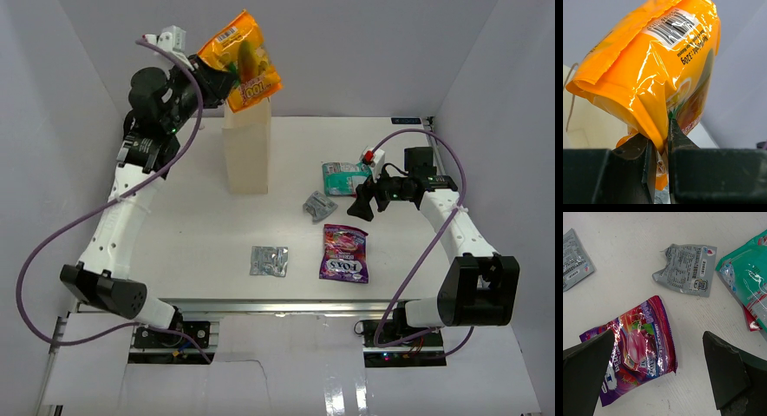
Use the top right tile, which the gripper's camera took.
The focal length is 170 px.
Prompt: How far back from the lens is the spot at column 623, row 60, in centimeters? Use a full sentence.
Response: Measured from the camera, the spot at column 623, row 60 is 9.6 centimeters away.

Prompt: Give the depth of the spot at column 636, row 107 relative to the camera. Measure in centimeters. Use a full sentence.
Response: Relative to the camera, the spot at column 636, row 107 sits at a depth of 8.8 centimeters.

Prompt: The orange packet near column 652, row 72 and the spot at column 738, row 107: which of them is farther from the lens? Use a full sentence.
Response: Depth comparison of the orange packet near column 652, row 72 and the spot at column 738, row 107: the farther is the spot at column 738, row 107.

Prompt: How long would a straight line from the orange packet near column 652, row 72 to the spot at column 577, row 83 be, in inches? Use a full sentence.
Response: The distance separating the orange packet near column 652, row 72 and the spot at column 577, row 83 is roughly 1.6 inches.

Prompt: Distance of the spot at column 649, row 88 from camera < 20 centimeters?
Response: yep

